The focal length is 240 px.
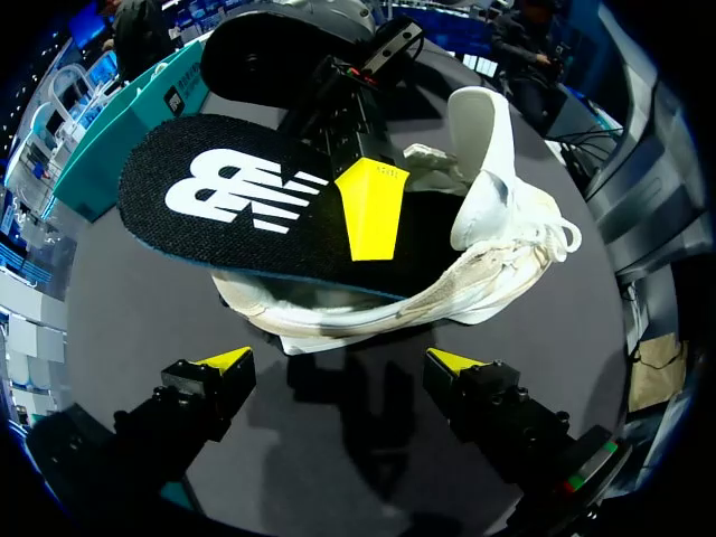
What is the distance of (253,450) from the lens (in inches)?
5.99

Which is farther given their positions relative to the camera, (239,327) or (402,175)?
(239,327)

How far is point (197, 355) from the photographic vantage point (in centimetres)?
18.3

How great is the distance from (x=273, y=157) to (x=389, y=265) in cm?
6.6

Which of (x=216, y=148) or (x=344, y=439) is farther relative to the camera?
(x=344, y=439)

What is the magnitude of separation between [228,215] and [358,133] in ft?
0.19

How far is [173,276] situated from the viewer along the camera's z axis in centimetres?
21.2

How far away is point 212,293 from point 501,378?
235 millimetres

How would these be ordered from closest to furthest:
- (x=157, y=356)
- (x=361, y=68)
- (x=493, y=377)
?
1. (x=493, y=377)
2. (x=361, y=68)
3. (x=157, y=356)

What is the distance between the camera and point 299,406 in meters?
0.17

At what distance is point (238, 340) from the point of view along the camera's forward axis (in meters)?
0.19

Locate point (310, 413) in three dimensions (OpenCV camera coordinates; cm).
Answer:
(-3.3, 11.8, 16.5)

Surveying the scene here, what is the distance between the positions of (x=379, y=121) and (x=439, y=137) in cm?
21.6

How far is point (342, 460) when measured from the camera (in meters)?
0.15

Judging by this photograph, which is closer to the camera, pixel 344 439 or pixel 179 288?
pixel 344 439

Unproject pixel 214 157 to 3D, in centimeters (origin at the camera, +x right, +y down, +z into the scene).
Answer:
(-4.8, -3.9, 6.6)

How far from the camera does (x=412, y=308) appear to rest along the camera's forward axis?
103mm

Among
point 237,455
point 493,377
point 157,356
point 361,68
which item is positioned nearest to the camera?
point 493,377

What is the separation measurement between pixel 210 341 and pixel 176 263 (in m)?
0.10

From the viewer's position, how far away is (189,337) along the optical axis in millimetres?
189

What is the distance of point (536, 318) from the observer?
175 millimetres

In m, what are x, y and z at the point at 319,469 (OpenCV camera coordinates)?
(-0.027, 0.171, 0.146)

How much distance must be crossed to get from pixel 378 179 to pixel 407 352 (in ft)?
0.46
